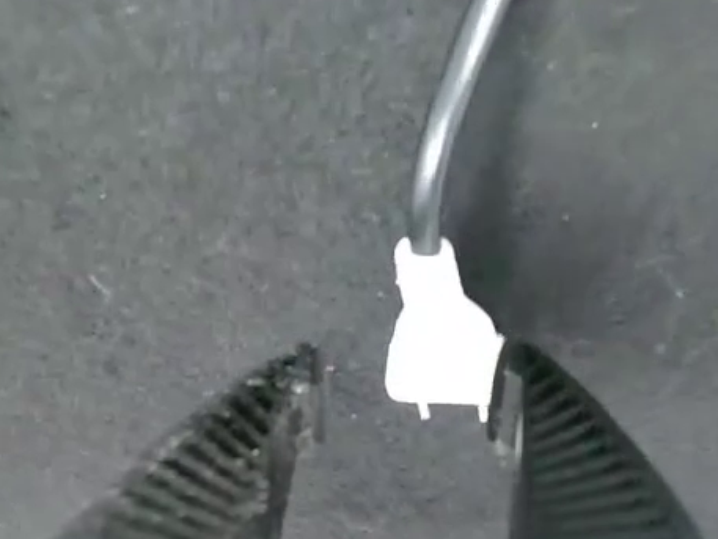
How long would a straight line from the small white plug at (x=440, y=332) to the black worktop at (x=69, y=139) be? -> It's about 76 millimeters.
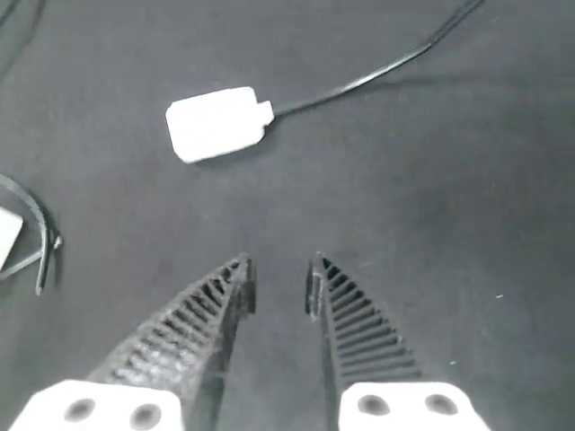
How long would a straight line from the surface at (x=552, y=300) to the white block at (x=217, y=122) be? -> It's about 192 millimeters.
